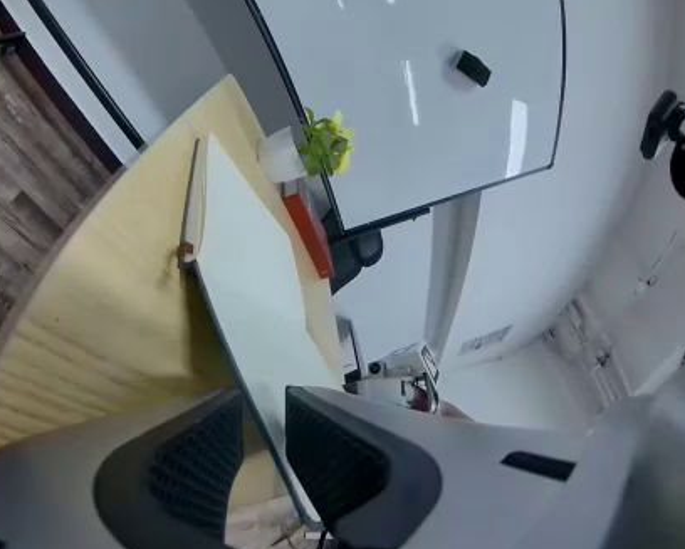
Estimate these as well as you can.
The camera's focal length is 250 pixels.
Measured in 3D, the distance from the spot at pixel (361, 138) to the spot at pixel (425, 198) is 33.8 centimeters.
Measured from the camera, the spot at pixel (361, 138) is 67.1 centimeters away.
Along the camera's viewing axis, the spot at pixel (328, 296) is 68.3 centimeters out.
